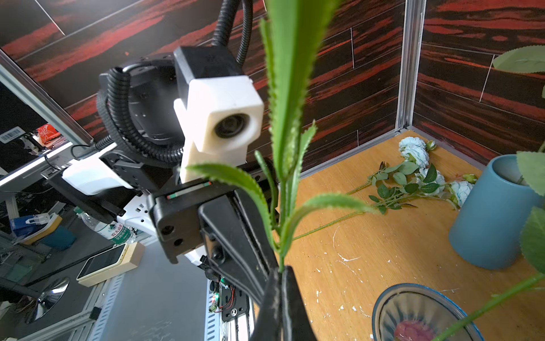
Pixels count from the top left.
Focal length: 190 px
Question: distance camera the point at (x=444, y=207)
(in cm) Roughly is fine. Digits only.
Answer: 50

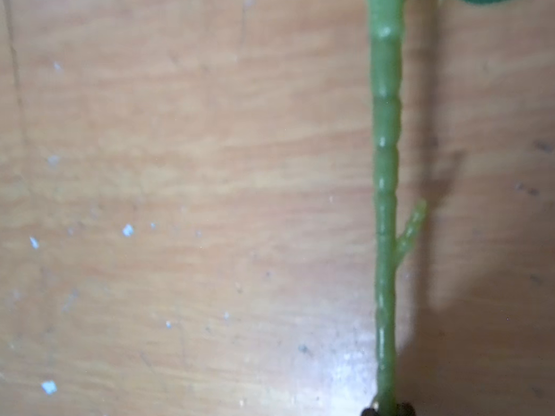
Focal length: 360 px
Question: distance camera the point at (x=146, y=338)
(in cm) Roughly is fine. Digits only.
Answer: 14

